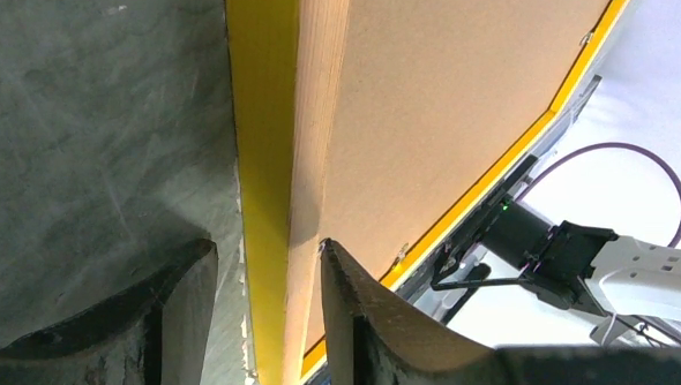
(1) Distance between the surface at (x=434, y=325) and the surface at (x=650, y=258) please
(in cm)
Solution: About 47.7cm.
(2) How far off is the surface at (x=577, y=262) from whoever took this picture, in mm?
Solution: That's 535mm.
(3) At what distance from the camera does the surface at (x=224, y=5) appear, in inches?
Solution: Maybe 3.8in.
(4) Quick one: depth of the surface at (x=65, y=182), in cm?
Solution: The surface at (x=65, y=182) sits about 9.0cm away.
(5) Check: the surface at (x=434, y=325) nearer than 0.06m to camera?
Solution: No.
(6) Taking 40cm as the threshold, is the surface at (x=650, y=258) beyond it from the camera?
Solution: Yes.
